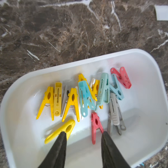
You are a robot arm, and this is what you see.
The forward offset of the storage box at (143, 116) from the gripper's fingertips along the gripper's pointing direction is 9.4 cm.
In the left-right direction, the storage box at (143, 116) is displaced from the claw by 13.4 cm to the right.
